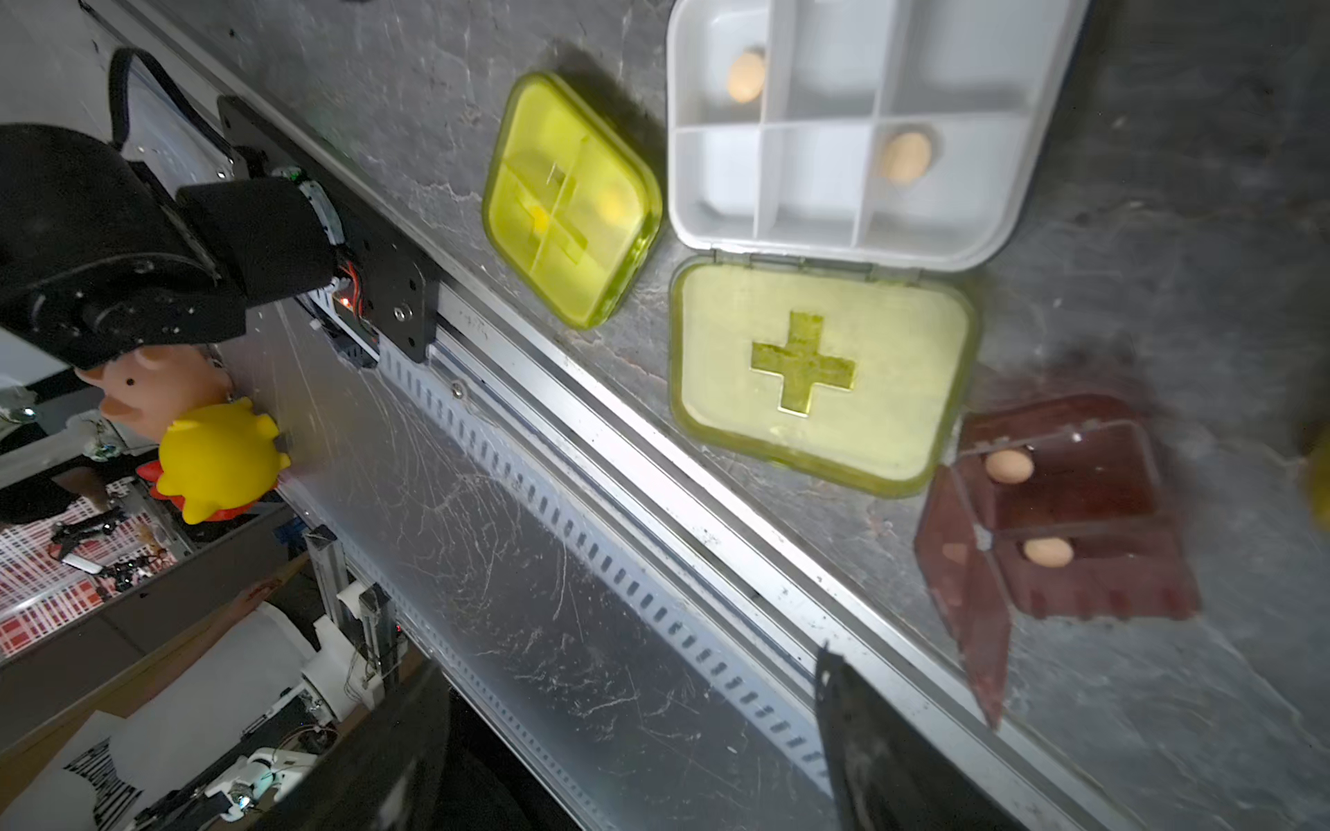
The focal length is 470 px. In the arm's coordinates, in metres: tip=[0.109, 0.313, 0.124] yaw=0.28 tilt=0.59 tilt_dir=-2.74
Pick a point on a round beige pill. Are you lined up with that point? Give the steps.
Round beige pill: at (745, 84)
Going straight down, the gripper lands at: (813, 420)
Gap right in the image ≈ -0.039 m
Gap up in the image ≈ 0.102 m
Image right, in the arm's axes = (cos(yaw), sin(yaw)) = (cos(0.28), sin(0.28)) = (0.961, 0.276)
Image up, in the arm's axes = (-sin(yaw), cos(yaw)) = (-0.276, 0.961)
Move = gap right * image right + gap up * image up = -0.039 * (0.961, 0.276) + 0.102 * (-0.276, 0.961) = (-0.066, 0.087) m
Target = tip + move = (0.109, 0.313) + (-0.066, 0.087) = (0.043, 0.400) m
Length of the move = sqrt((-0.066)^2 + 0.087^2) = 0.109 m
Lined up (within 0.02 m)? 0.109 >= 0.02, so no
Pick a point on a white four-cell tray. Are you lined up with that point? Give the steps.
White four-cell tray: at (949, 70)
Going straight down, the gripper lands at: (813, 420)
Gap right in the image ≈ 0.015 m
Gap up in the image ≈ 0.103 m
Image right, in the arm's axes = (cos(yaw), sin(yaw)) = (cos(0.28), sin(0.28)) = (0.961, 0.276)
Image up, in the arm's axes = (-sin(yaw), cos(yaw)) = (-0.276, 0.961)
Move = gap right * image right + gap up * image up = 0.015 * (0.961, 0.276) + 0.103 * (-0.276, 0.961) = (-0.014, 0.103) m
Target = tip + move = (0.109, 0.313) + (-0.014, 0.103) = (0.095, 0.416) m
Length of the move = sqrt((-0.014)^2 + 0.103^2) = 0.104 m
Lined up (within 0.02 m)? 0.104 >= 0.02, so no
